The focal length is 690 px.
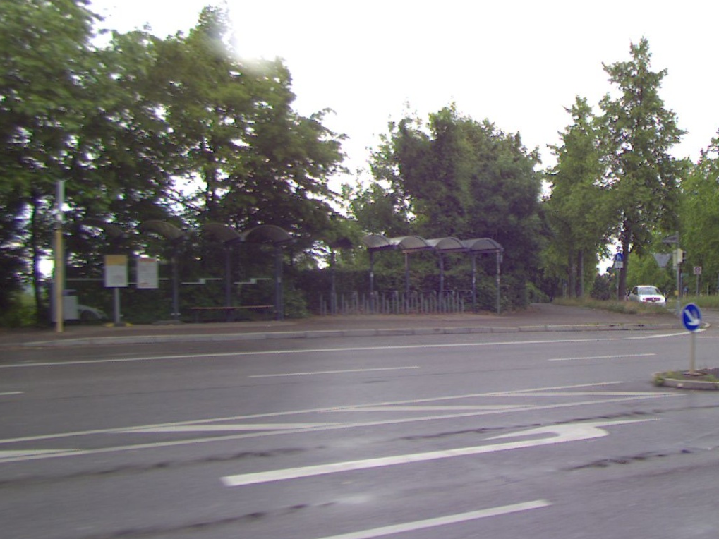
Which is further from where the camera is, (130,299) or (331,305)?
(331,305)

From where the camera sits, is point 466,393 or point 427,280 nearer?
point 466,393

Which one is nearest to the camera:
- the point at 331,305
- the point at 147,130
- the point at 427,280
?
the point at 147,130

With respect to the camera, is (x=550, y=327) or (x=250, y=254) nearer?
(x=550, y=327)

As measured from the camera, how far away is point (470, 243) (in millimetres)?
27199

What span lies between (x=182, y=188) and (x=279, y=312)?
186 inches

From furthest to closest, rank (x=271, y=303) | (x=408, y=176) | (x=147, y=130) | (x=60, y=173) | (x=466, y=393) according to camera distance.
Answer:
(x=408, y=176) → (x=271, y=303) → (x=147, y=130) → (x=60, y=173) → (x=466, y=393)

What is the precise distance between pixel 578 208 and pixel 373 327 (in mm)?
20526

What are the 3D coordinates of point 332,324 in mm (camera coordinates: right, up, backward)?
(-669, -1403, -18837)

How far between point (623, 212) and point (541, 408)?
1125 inches

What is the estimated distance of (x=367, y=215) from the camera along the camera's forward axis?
29158mm

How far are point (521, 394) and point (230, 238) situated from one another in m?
15.3

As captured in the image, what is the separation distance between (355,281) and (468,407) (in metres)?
18.4

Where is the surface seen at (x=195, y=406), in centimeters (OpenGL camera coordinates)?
(-179, -146, -806)

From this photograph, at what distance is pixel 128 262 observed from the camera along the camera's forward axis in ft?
74.3

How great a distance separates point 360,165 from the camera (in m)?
30.9

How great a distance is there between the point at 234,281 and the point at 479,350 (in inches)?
433

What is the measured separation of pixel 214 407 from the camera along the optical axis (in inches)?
311

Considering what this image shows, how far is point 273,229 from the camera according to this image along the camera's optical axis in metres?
23.4

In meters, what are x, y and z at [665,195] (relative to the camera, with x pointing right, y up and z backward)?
(15.50, 3.67, -33.54)

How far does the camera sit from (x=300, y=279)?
996 inches

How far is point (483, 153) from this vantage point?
32031 millimetres

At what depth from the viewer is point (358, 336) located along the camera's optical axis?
17.0 meters
